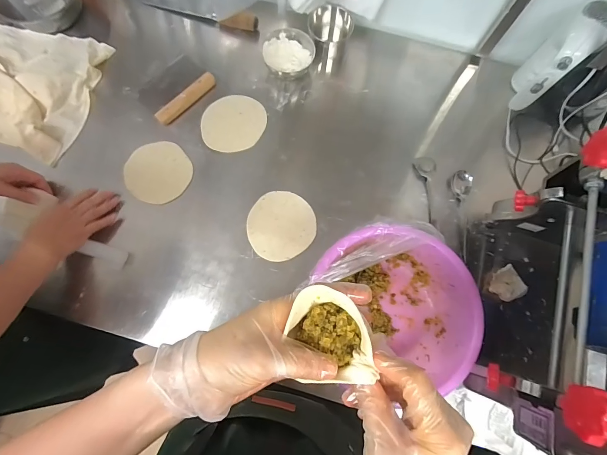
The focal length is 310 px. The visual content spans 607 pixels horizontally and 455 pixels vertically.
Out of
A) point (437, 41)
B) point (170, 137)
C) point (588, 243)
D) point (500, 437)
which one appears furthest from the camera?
point (437, 41)

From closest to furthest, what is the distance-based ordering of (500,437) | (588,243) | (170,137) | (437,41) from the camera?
(588,243) → (500,437) → (170,137) → (437,41)

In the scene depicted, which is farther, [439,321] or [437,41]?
[437,41]

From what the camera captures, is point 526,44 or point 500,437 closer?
point 500,437

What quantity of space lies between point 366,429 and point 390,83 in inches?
33.44

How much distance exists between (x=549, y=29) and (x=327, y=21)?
445mm

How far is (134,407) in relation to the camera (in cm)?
22.5

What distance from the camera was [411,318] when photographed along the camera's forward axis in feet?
1.89

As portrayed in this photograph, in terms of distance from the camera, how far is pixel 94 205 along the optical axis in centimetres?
59.1

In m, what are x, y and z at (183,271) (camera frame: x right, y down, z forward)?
(-0.226, 0.082, 0.588)

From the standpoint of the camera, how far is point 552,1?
589 millimetres

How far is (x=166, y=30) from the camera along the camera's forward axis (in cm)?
87.6

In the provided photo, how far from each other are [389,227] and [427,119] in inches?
21.72

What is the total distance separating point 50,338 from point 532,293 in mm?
924

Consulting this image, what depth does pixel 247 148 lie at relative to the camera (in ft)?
2.15

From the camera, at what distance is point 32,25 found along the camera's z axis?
2.289 ft

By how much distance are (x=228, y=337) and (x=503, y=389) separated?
423 mm

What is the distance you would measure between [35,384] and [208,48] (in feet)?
3.11

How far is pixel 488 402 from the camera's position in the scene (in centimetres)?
53.3

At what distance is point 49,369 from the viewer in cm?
60.2

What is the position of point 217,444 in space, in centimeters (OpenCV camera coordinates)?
(-10.3, 25.8, 37.0)

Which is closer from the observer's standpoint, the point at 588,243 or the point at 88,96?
the point at 588,243

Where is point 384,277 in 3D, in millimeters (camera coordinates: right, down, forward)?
(147, 90, 567)
